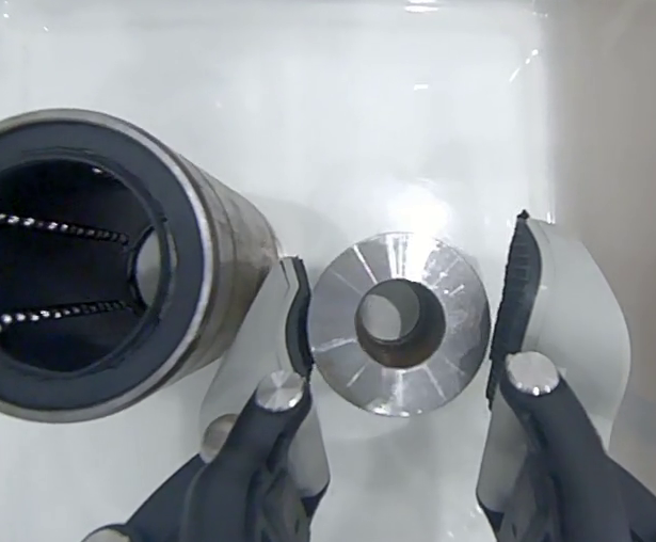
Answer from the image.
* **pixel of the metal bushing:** (401, 372)
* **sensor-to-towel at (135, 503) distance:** Can't see any towel
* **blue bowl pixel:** Not in frame
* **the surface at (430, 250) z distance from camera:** 10.4 cm
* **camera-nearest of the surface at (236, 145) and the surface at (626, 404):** The surface at (626, 404)
